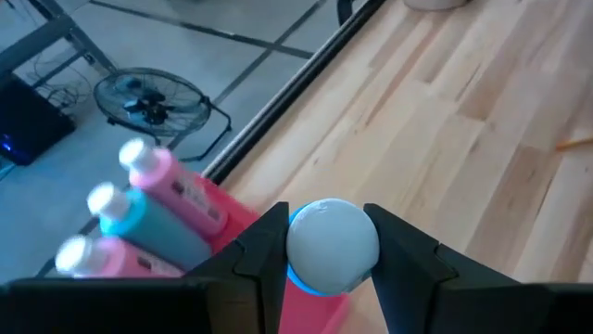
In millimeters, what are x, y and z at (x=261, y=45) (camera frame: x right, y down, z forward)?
(-283, -957, 2320)

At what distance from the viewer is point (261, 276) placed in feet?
0.205

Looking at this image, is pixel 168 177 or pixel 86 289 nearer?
pixel 86 289

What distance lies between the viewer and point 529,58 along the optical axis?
1.397 ft

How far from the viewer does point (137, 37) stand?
306.2cm

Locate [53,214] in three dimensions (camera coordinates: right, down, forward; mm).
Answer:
(-1499, 277, 1815)

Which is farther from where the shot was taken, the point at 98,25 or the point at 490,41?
the point at 98,25

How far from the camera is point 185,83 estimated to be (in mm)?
1452

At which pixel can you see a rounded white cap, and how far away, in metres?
(333, 243), 0.085 metres

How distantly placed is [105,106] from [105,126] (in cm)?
91.0

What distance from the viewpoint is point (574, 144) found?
338 mm

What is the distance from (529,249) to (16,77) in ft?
9.541

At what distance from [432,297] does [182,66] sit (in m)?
2.767

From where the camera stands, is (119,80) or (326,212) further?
(119,80)

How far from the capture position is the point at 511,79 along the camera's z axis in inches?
16.31

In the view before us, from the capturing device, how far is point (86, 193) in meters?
1.846

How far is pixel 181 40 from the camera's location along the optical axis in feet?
9.073

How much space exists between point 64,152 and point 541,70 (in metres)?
2.710
